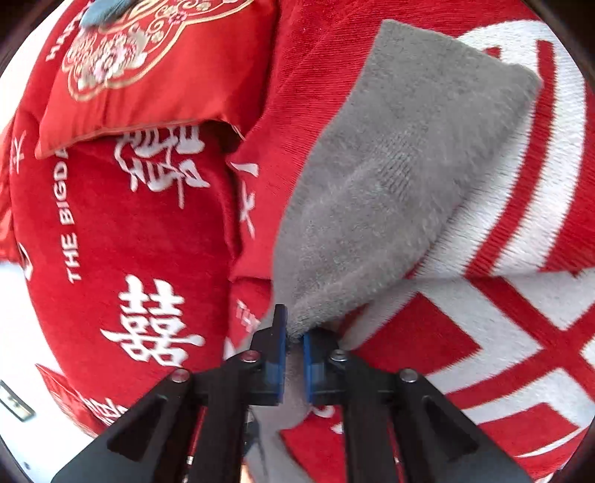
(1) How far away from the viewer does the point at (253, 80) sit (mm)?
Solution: 188mm
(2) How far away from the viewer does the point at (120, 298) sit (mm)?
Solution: 340mm
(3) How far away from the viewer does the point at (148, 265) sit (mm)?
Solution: 353mm
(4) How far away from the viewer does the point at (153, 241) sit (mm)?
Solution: 342mm
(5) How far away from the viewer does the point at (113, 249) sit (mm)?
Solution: 323mm
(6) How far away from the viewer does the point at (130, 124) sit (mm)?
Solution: 189mm
